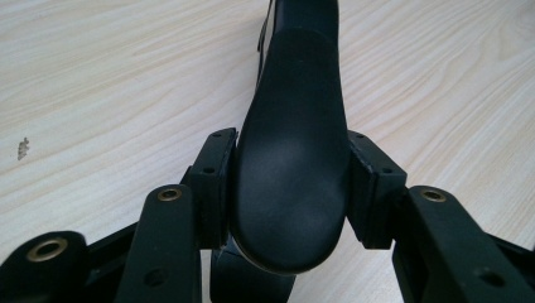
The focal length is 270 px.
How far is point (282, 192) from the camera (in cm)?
8.3
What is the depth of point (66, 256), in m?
0.056
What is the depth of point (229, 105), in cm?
20.4
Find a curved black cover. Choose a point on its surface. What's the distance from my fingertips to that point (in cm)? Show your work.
Where the fingertips would meet: at (292, 167), depth ≈ 11.2 cm
Curved black cover: at (290, 182), depth ≈ 8.5 cm
Ahead = object depth - fingertip depth = 8.5 - 11.2 = -2.7 cm
Right of the fingertips ≈ -0.3 cm
Down from the fingertips ≈ 0.3 cm
Straight-line distance = sqrt(ahead^2 + right^2 + down^2) = sqrt((-2.7)^2 + (-0.3)^2 + 0.3^2) = 2.7 cm
